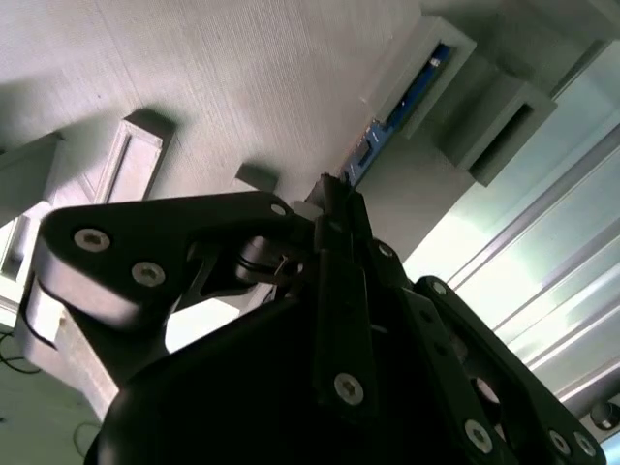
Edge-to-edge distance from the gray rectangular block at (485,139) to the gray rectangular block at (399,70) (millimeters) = 20
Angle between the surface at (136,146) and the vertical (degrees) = 85
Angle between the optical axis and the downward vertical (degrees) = 33
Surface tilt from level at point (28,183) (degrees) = 81
